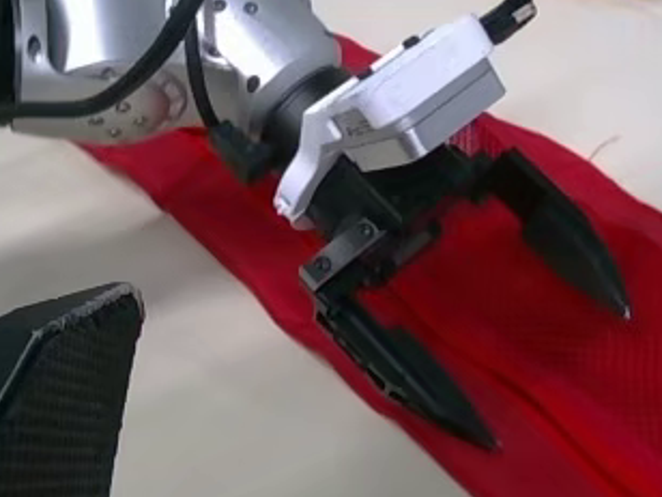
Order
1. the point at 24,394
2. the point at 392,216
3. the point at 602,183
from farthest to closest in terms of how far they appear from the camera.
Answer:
1. the point at 602,183
2. the point at 392,216
3. the point at 24,394

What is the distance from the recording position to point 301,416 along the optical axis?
31.6cm

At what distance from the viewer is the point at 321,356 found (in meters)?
0.338

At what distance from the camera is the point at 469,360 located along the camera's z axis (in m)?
0.323

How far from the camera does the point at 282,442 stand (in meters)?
0.307

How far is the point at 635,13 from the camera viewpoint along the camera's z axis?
640 mm

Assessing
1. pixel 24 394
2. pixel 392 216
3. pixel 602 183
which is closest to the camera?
pixel 24 394

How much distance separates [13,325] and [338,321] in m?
0.230

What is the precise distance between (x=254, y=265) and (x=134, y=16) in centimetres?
12.1

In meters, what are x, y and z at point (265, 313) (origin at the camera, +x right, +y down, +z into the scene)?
(-0.028, 0.028, 0.363)

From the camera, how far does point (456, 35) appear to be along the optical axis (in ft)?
0.851

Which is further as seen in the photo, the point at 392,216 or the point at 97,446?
the point at 392,216

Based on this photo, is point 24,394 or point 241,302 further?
point 241,302

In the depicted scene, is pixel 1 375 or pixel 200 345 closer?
pixel 1 375

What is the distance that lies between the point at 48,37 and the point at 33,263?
13.1 centimetres

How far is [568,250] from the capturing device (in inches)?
13.00

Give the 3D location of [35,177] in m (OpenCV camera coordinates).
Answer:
(-0.159, -0.038, 0.453)

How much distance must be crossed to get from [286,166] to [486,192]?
0.080m

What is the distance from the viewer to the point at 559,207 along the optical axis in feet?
1.072

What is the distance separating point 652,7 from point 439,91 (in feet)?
1.540

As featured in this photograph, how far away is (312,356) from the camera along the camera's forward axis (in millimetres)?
341

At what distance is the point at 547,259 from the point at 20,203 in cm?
26.6

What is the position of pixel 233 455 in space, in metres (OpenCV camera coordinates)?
(-0.035, 0.074, 0.302)
